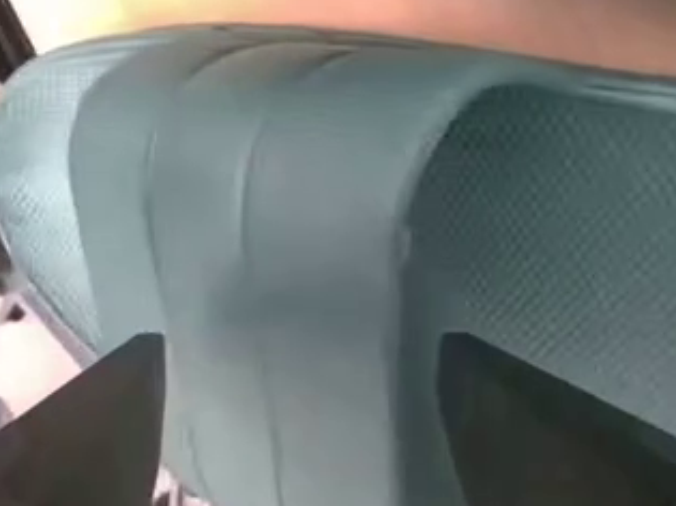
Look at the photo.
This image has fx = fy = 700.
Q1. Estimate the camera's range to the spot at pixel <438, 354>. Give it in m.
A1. 0.117 m

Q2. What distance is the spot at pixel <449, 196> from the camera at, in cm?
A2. 12.6 cm

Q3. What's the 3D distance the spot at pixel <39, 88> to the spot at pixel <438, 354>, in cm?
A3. 10.2 cm

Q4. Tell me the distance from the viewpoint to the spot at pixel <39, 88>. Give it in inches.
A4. 5.8 in

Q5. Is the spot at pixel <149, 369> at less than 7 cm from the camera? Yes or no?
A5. no

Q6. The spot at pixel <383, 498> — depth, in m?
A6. 0.112 m

